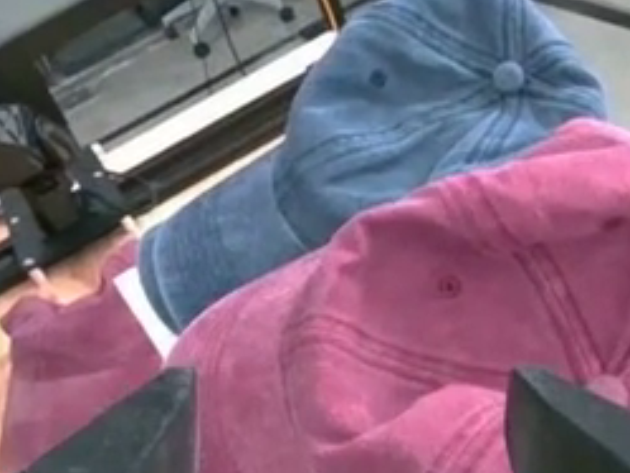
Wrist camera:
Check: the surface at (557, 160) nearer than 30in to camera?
Yes.
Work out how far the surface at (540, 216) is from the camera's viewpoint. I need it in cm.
29.3cm.
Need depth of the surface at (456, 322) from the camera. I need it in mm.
316mm.
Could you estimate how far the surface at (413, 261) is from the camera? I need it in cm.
30.8cm.
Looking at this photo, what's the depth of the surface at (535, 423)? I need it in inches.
3.8in.
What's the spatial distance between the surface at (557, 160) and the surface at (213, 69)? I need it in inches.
127.2in.
